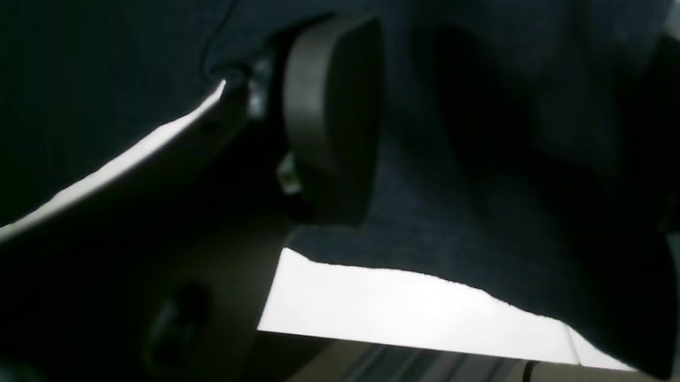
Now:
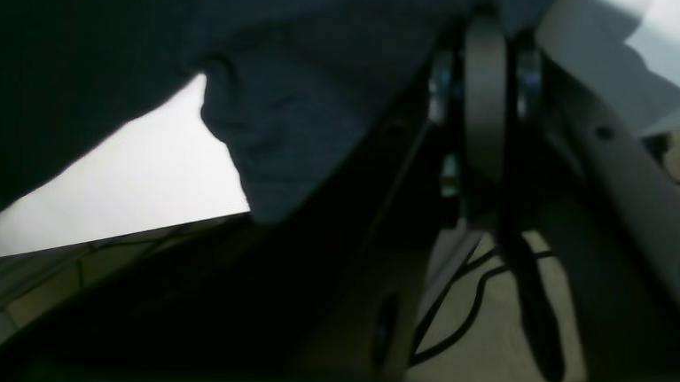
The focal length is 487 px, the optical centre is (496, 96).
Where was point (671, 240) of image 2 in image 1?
on the gripper
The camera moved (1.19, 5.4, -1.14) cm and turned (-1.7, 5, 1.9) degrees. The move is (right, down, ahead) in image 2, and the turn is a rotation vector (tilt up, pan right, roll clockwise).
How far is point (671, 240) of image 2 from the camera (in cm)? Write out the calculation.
Match in image 1: it moves with the camera, so can't triangulate
Estimated depth ~ 6.0 cm
